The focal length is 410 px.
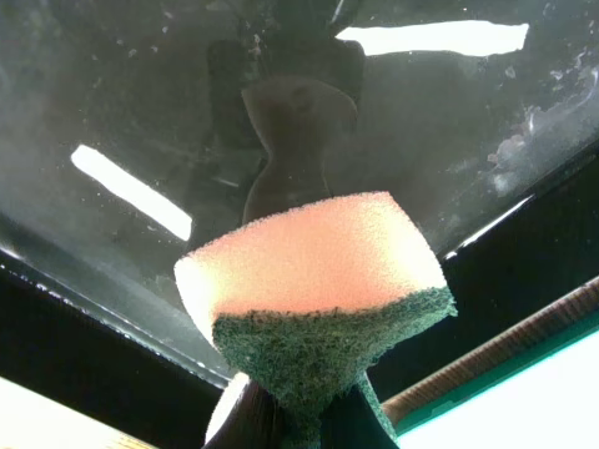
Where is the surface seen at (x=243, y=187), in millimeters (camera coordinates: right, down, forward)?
(-20, -13, 147)

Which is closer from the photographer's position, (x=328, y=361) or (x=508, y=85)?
(x=328, y=361)

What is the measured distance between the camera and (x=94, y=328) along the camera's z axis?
6.79 inches

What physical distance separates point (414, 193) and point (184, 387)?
0.443 feet

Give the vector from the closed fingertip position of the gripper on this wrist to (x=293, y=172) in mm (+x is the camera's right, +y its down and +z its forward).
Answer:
(-1, -52, 49)

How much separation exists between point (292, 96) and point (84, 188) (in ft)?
0.270

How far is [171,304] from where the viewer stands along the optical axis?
17.5 cm

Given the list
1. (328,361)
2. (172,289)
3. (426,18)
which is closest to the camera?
(328,361)

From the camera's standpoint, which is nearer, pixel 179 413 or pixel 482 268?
pixel 482 268

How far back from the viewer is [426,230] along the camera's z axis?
158mm

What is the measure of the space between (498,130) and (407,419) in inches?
6.31

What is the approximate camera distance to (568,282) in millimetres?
126

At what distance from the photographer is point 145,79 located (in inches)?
5.00

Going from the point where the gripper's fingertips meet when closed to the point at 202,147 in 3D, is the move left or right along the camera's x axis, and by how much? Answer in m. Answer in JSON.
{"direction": "left", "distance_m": 0.032}

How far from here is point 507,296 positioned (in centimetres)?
13.8

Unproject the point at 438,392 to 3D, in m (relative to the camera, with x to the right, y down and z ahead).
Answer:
(0.072, 0.086, 0.207)

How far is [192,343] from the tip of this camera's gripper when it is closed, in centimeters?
10.7

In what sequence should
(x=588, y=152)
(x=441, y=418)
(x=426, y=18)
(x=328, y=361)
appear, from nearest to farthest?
(x=328, y=361), (x=426, y=18), (x=588, y=152), (x=441, y=418)

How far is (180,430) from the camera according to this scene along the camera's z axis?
0.175 m

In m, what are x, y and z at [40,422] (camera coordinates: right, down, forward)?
(-0.144, 0.110, 0.222)

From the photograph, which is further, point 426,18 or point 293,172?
point 293,172

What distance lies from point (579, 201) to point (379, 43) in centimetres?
8.6

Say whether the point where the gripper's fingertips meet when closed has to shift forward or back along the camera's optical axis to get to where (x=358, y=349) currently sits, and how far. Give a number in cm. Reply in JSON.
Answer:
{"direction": "back", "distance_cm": 2.1}

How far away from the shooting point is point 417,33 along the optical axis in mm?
121

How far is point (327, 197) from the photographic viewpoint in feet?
0.491

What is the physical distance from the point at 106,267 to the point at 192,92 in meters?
0.082
